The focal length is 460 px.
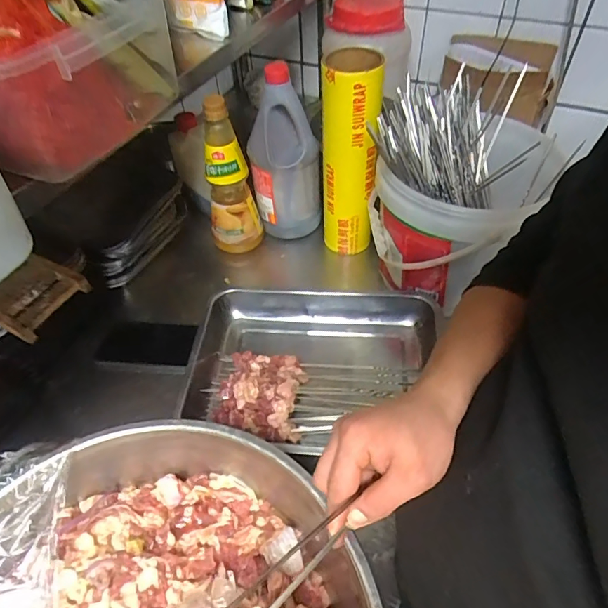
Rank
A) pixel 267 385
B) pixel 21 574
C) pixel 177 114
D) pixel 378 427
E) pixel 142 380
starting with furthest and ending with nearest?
pixel 177 114 → pixel 142 380 → pixel 267 385 → pixel 21 574 → pixel 378 427

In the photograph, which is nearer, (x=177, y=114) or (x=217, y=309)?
(x=217, y=309)

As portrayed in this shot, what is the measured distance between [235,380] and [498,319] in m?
0.35

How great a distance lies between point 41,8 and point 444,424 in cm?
48.8

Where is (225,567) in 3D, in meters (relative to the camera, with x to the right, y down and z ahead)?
(-0.077, 0.256, 0.444)

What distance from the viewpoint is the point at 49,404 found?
0.66m

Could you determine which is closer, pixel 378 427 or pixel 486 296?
pixel 378 427

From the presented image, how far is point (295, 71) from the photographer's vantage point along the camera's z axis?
1.23 meters

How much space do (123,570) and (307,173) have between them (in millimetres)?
627

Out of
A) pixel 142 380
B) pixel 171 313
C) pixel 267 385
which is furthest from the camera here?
pixel 171 313

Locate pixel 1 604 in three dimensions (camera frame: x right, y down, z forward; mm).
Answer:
(-262, 260, 397)

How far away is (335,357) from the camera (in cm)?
73.4

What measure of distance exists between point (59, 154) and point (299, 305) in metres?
0.40

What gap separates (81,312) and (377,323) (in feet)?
1.51

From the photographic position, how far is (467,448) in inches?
12.88

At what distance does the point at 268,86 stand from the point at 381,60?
0.18 meters

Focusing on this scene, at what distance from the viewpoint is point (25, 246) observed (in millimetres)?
389

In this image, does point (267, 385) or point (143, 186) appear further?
point (143, 186)

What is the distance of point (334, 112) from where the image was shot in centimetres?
67.5

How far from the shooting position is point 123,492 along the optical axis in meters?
0.49

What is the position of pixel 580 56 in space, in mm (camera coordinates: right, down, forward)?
(554, -496, 917)

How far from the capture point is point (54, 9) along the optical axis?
42.6 centimetres

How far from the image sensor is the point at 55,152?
0.46m
